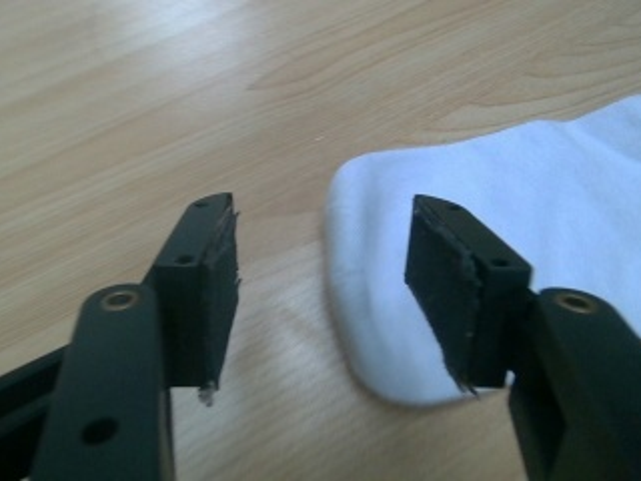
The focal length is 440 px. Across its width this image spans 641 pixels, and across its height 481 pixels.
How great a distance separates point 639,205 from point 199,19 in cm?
19.0

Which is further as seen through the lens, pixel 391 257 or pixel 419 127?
pixel 419 127

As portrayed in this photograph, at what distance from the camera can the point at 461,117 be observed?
173 millimetres

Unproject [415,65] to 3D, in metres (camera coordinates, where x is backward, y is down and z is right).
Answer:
(-0.184, -0.074, 0.040)

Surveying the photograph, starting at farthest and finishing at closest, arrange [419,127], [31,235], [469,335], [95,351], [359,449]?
[419,127] → [31,235] → [359,449] → [469,335] → [95,351]

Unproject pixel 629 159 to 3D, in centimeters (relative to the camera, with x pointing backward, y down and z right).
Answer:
(-16.4, -3.0, 11.2)

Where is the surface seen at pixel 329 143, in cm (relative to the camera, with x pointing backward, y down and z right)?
(-16.5, -3.7, 0.3)

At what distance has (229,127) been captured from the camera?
0.167 meters

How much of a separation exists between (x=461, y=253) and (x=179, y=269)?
0.172 ft

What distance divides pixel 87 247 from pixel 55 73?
0.088m

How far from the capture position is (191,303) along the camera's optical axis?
75 mm

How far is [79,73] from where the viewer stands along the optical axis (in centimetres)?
17.7

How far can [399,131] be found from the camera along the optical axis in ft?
0.554

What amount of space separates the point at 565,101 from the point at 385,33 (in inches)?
3.11

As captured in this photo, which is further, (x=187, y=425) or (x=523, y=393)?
(x=187, y=425)

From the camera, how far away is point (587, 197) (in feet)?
0.517

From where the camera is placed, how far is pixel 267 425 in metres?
0.122

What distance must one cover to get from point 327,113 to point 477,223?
9.7 cm

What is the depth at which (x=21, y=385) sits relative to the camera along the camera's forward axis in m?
0.064

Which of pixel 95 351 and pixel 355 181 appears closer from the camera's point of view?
pixel 95 351

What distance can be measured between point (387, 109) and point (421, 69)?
0.027 metres

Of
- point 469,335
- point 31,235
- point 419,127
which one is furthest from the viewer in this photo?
point 419,127

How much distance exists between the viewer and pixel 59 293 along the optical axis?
13.6 centimetres
